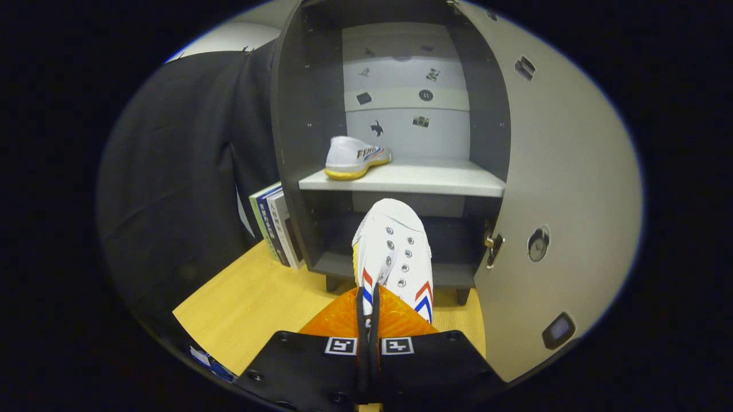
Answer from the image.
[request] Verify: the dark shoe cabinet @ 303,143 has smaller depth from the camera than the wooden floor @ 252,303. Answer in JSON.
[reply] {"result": true}
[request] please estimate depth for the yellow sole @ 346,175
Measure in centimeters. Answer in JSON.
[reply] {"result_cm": 26.8}
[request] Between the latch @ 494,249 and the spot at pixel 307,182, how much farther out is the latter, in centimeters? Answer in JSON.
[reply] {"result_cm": 6.4}
